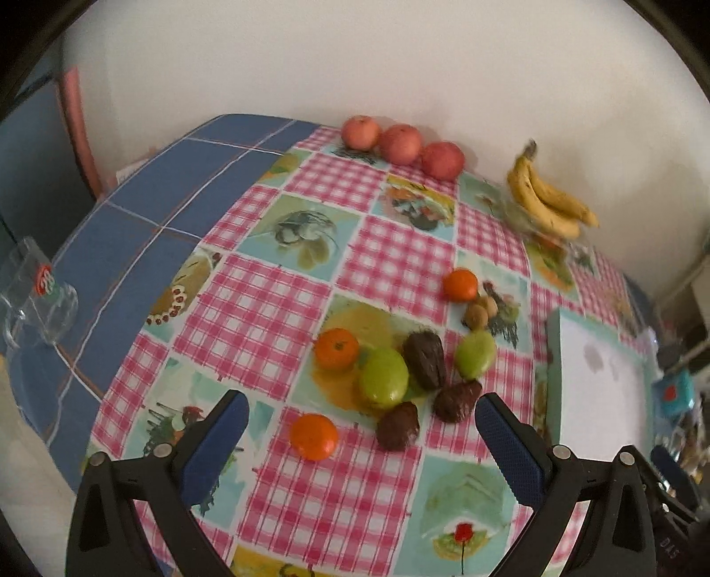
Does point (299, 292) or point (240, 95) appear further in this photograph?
point (240, 95)

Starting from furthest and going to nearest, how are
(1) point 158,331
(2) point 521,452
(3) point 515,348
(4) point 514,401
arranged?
(3) point 515,348 > (4) point 514,401 > (1) point 158,331 > (2) point 521,452

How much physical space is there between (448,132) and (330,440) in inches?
21.10

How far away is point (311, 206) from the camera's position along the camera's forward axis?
0.328 meters

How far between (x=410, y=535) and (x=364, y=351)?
171 mm

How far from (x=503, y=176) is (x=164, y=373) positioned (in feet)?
2.062

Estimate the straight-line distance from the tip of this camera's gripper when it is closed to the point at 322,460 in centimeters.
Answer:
10.5

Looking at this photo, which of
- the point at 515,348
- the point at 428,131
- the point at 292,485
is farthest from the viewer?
the point at 428,131

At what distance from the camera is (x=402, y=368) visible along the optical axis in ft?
0.689

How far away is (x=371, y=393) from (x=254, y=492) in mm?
123

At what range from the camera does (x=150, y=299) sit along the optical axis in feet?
0.745

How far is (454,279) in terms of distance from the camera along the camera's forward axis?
0.275 meters

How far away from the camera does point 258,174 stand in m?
0.351

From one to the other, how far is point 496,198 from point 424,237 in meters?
0.239

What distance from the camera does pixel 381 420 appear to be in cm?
19.7

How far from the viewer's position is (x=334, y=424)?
207 millimetres

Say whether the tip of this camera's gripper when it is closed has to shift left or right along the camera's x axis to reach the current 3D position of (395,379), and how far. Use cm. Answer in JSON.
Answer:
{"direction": "right", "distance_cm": 2.7}

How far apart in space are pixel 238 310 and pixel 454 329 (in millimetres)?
219

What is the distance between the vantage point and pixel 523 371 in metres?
0.263

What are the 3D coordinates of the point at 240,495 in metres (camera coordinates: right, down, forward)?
(-0.091, 0.140, 0.159)

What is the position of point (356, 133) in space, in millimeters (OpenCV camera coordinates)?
(-5, -306, 394)

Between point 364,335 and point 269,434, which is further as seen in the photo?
point 364,335

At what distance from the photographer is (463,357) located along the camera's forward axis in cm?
23.2

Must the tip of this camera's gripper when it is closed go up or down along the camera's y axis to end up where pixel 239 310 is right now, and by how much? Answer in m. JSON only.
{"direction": "up", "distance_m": 0.037}

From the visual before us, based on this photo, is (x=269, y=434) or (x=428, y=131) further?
(x=428, y=131)

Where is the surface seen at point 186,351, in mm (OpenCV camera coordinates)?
(-158, 36, 211)

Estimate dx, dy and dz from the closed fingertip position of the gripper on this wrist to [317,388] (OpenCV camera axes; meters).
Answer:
(-0.035, 0.029, 0.090)
